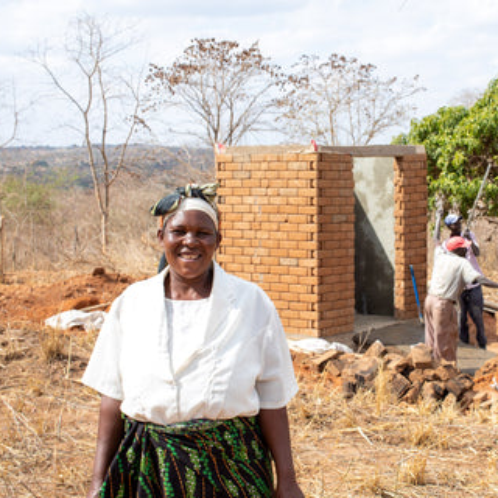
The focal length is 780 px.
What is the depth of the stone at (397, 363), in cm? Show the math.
Endpoints: (388, 359), (413, 368)
Physical size ≈ 24.0 cm
Apparent size = √((413 − 388)² + (368 − 359)²) = 27 px
Depth = focal length × physical size / apparent size = 780 × 24.0 / 27 = 693.3 cm
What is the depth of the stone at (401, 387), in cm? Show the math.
Endpoints: (399, 373), (399, 399)
Physical size ≈ 21.7 cm
Apparent size = 399 − 373 = 26 px
Depth = focal length × physical size / apparent size = 780 × 21.7 / 26 = 651.0 cm
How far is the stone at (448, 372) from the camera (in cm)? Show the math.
Endpoints: (435, 372), (460, 372)
Physical size ≈ 23.0 cm
Apparent size = 460 − 435 = 25 px
Depth = focal length × physical size / apparent size = 780 × 23.0 / 25 = 717.6 cm
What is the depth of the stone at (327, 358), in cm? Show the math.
Endpoints: (314, 370), (340, 350)
Physical size ≈ 32.3 cm
Apparent size = √((340 − 314)² + (370 − 350)²) = 33 px
Depth = focal length × physical size / apparent size = 780 × 32.3 / 33 = 763.5 cm
